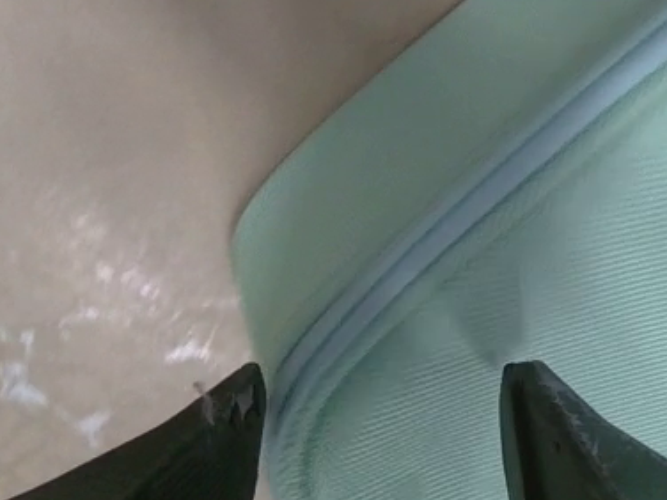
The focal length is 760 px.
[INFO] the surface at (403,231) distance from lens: 142 millimeters
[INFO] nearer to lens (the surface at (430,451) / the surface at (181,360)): the surface at (430,451)
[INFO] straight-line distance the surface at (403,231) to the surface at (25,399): 152 millimeters
